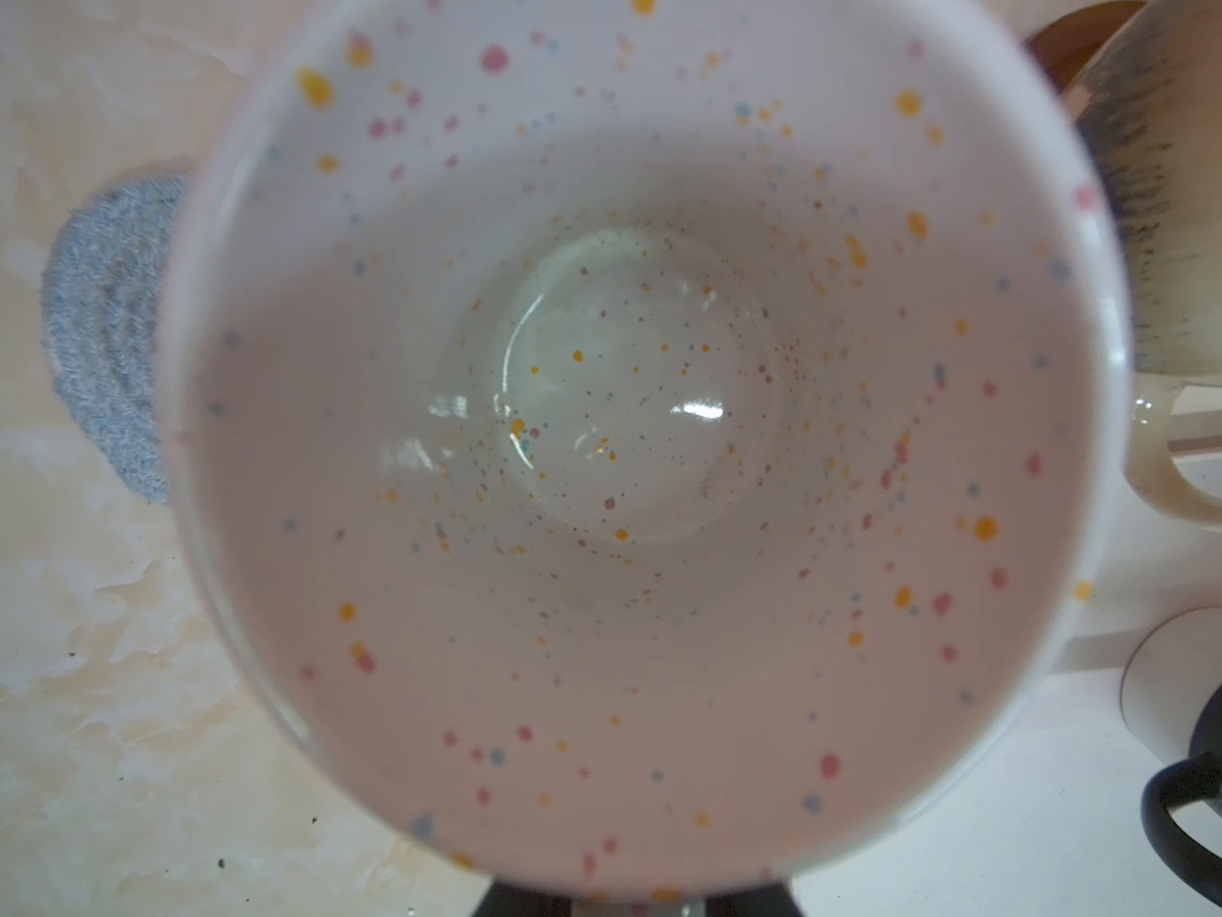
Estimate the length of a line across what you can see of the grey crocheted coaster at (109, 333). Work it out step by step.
Actual span ≈ 8.4 cm
Opposite edges: (100, 450), (117, 185)
Span in pixels = √((117 - 100)² + (450 - 185)²) = 266 px
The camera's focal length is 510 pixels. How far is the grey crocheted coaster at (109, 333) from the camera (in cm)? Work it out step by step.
Depth = focal length × actual span / span in pixels = 510 × 8.4 / 266 = 16.1 cm
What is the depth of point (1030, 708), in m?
0.227
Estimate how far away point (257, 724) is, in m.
0.211
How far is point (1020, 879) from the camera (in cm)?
24.4
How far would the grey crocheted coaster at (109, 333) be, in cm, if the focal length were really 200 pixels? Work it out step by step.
Depth = focal length × actual span / span in pixels = 200 × 8.4 / 266 = 6.3 cm
